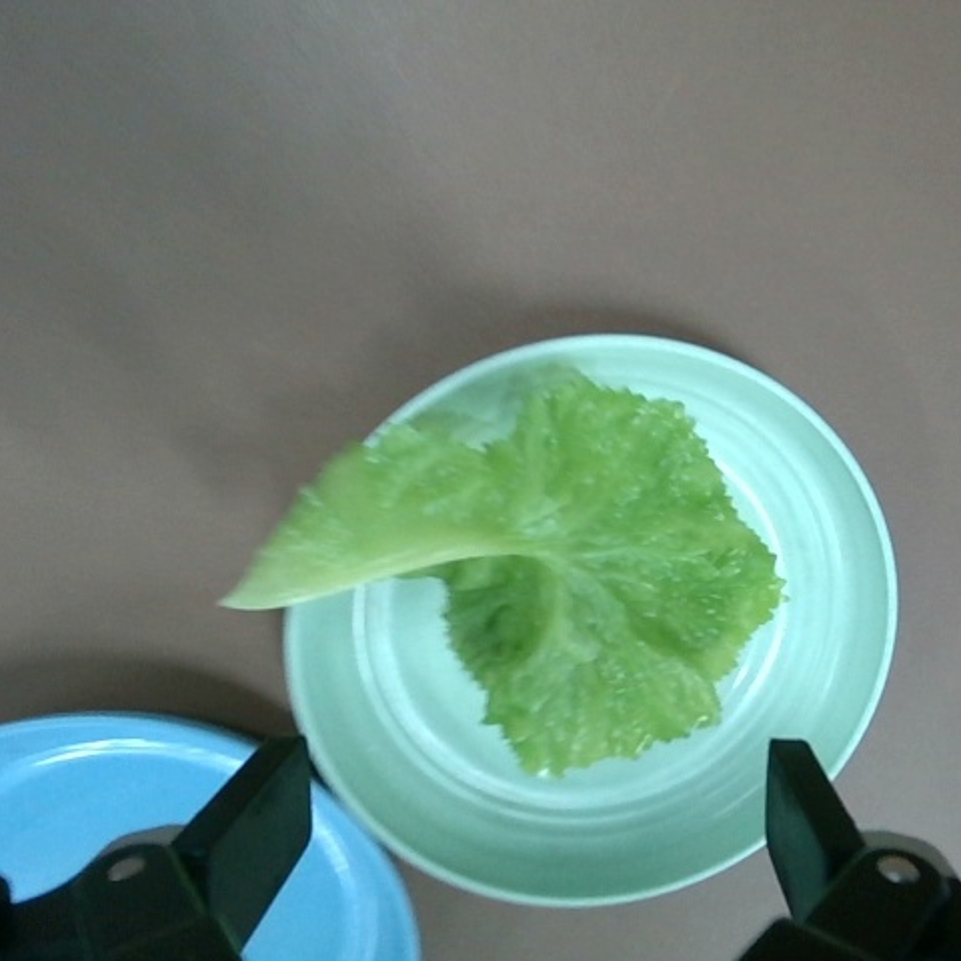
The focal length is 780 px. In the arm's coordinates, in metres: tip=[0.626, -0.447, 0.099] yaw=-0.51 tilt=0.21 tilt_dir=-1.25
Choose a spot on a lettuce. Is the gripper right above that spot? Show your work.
Lettuce: pixel (601, 565)
Spot straight below the gripper: (510, 615)
Gap right in the picture ≈ 0.029 m
Gap up in the picture ≈ 0.017 m
Picture right, in the arm's axes = (cos(yaw), sin(yaw)) = (cos(-0.51), sin(-0.51)) = (0.873, -0.488)
Picture up, in the arm's axes = (-sin(yaw), cos(yaw)) = (0.488, 0.873)
Move = gap right * picture right + gap up * picture up = 0.029 * (0.873, -0.488) + 0.017 * (0.488, 0.873) = (0.034, 0.001) m
Goal = tip + move = (0.626, -0.447) + (0.034, 0.001) = (0.660, -0.446) m
Distance to move = sqrt(0.034^2 + 0.001^2) = 0.034 m
Lined up (within 0.02 m)? 0.034 >= 0.02, so no
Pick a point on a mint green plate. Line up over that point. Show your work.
Mint green plate: pixel (387, 705)
Spot straight below the gripper: (510, 615)
Gap right in the picture ≈ -0.042 m
Gap up in the picture ≈ -0.031 m
Picture right, in the arm's axes = (cos(yaw), sin(yaw)) = (cos(-0.51), sin(-0.51)) = (0.873, -0.488)
Picture up, in the arm's axes = (-sin(yaw), cos(yaw)) = (0.488, 0.873)
Move = gap right * picture right + gap up * picture up = -0.042 * (0.873, -0.488) + (-0.031) * (0.488, 0.873) = (-0.052, -0.007) m
Goal = tip + move = (0.626, -0.447) + (-0.052, -0.007) = (0.574, -0.454) m
Distance to move = sqrt((-0.052)^2 + (-0.007)^2) = 0.052 m
Already lined up (within 0.02 m)? 0.052 >= 0.02, so no
